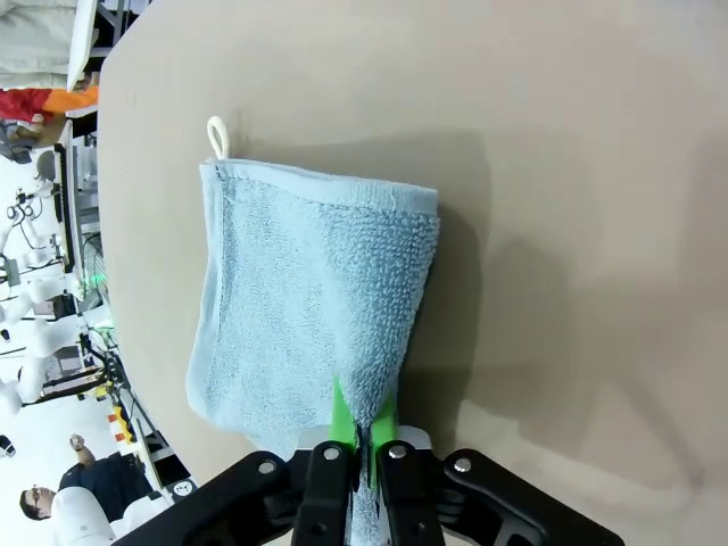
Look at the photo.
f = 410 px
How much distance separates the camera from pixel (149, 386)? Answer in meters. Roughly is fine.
0.55 meters
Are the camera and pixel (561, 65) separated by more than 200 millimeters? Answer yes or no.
no
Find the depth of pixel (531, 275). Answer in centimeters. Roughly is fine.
12 centimeters
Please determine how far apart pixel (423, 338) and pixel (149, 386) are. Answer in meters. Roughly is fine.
0.54 meters
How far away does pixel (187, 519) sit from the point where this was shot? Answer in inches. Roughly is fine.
3 inches
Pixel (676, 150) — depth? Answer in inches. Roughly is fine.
3 inches
